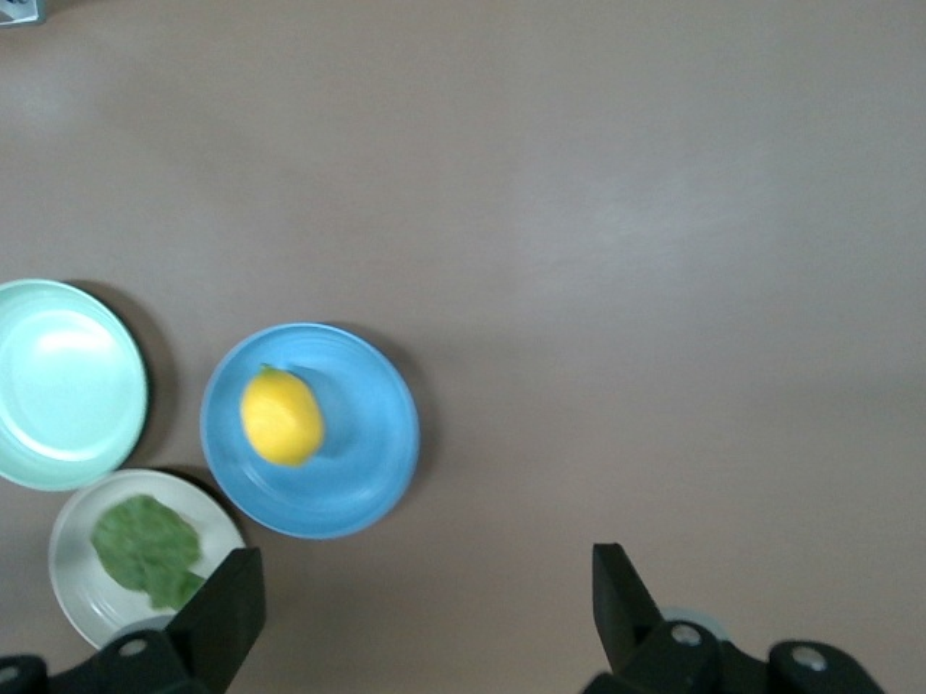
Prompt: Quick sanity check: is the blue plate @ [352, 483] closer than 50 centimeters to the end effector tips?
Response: yes

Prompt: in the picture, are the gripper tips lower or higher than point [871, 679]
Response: higher

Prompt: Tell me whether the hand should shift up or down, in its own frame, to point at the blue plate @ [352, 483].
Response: down

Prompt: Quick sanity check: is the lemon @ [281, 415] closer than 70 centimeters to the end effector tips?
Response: yes

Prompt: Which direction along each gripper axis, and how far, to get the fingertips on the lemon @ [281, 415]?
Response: left: 14.0 centimeters, down: 3.0 centimeters, forward: 30.1 centimeters

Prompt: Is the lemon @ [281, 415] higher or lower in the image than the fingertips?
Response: higher

